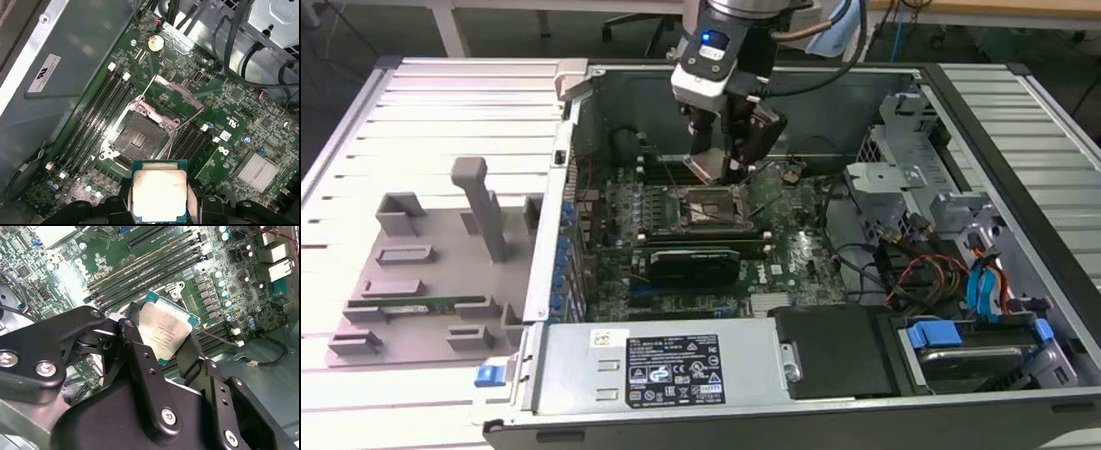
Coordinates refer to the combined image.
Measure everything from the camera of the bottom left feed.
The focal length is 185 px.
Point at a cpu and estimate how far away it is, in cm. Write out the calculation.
Pixel: (166, 331)
Edge pixels: (140, 308), (181, 343)
Apparent size = sqrt((181 - 140)**2 + (343 - 308)**2) = 54 px
Physical size ~ 4.4 cm
Depth = focal length * physical size / apparent size = 185 * 4.4 / 54 = 15.1 cm
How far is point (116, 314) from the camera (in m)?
0.129
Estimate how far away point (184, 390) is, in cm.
9.1
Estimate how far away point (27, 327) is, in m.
0.072
